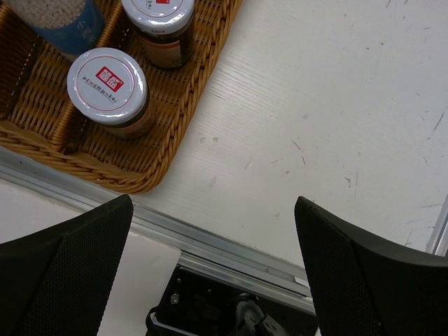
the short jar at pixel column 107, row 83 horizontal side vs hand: left
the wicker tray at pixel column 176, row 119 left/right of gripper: left
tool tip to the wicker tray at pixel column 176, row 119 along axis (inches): 5.0
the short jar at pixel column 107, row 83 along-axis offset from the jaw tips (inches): 4.4
